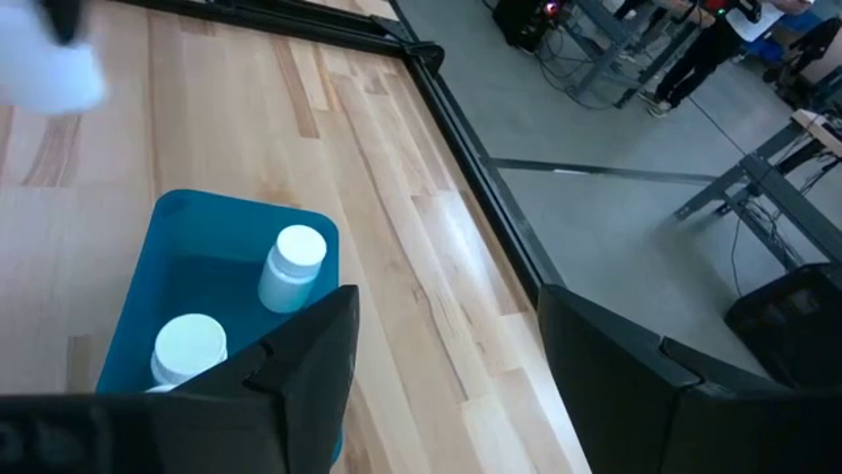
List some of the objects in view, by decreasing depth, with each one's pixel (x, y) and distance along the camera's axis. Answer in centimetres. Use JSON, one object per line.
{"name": "metal table frame", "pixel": [620, 34], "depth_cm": 299.3}
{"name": "metal table frame", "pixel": [765, 179], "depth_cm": 236.1}
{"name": "black computer case", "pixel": [792, 324], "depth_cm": 195.0}
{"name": "metal table frame", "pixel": [532, 265], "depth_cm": 49.1}
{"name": "teal plastic bin", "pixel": [207, 253], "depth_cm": 34.5}
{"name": "white bottle", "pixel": [292, 265], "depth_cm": 29.8}
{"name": "white bottle", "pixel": [191, 344], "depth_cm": 23.7}
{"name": "white bottle", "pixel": [38, 74], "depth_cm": 18.7}

